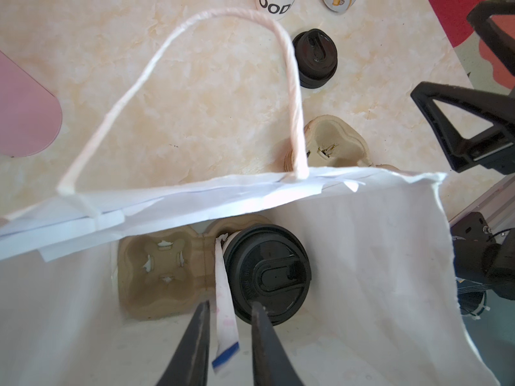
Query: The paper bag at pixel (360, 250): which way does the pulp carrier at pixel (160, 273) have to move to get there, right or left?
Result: right
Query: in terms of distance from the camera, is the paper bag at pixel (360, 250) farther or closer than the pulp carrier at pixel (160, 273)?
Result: closer
